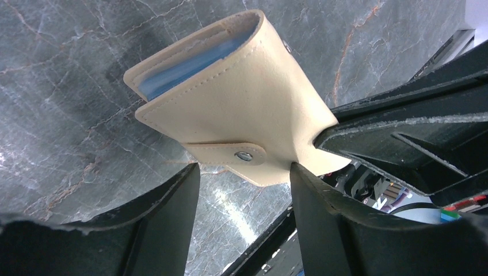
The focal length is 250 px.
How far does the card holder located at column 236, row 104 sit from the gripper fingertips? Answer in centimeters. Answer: 5.8 cm.
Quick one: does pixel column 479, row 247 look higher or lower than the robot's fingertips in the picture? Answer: Lower.
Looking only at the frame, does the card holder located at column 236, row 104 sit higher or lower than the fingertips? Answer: Higher.
